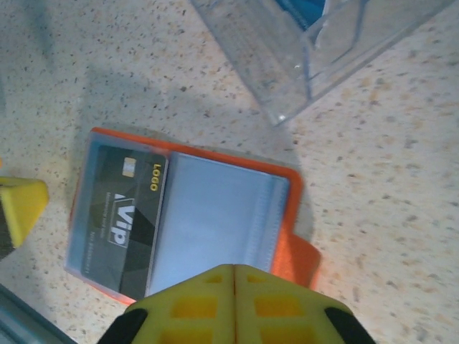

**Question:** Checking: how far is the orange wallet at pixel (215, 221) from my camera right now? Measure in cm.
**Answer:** The orange wallet at pixel (215, 221) appears at a camera distance of 14.6 centimeters.

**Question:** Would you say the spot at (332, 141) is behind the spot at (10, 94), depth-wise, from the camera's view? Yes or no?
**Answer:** no

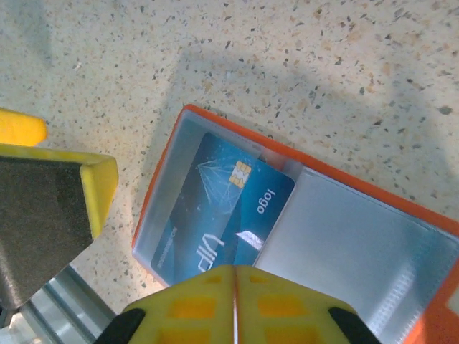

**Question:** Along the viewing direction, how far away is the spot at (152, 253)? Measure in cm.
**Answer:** Along the camera's viewing axis, the spot at (152, 253) is 15.9 centimeters out.

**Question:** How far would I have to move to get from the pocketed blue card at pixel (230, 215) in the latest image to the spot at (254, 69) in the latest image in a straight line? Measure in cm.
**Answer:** The estimated distance from the spot at (254, 69) in the latest image to the pocketed blue card at pixel (230, 215) in the latest image is 7.5 centimeters.

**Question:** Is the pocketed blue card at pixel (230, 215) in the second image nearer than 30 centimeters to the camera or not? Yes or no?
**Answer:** yes

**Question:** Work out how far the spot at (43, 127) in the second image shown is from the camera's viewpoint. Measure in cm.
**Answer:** The picture puts the spot at (43, 127) in the second image shown at a depth of 19.8 centimeters.

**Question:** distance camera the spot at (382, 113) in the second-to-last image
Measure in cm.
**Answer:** The scene depth at the spot at (382, 113) in the second-to-last image is 12.1 centimeters.

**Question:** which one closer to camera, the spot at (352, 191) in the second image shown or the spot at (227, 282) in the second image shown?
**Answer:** Of the spot at (352, 191) in the second image shown and the spot at (227, 282) in the second image shown, the one in front from the camera's view is the spot at (227, 282) in the second image shown.

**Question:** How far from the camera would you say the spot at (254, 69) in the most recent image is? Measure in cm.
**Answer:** The depth of the spot at (254, 69) in the most recent image is 14.3 centimeters.

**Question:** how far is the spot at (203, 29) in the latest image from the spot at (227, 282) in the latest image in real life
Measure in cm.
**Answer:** distance from the spot at (227, 282) in the latest image to the spot at (203, 29) in the latest image is roughly 13.8 centimeters

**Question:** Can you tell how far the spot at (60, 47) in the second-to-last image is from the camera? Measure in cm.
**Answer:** Seen from the camera, the spot at (60, 47) in the second-to-last image lies at a depth of 22.6 centimeters.

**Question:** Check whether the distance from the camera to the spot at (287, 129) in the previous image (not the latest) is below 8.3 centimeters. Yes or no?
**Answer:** no

